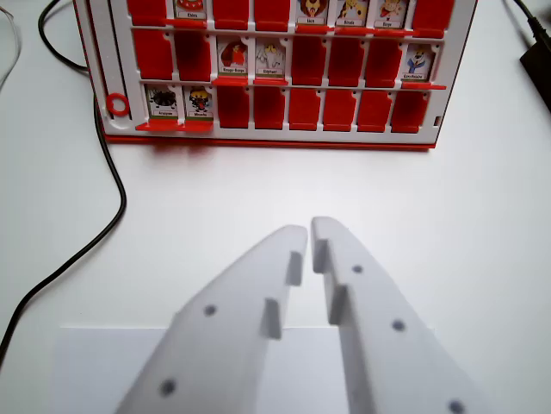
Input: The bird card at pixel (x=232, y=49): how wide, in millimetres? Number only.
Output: 23
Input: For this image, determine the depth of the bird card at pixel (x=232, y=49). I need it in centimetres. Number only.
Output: 24.4
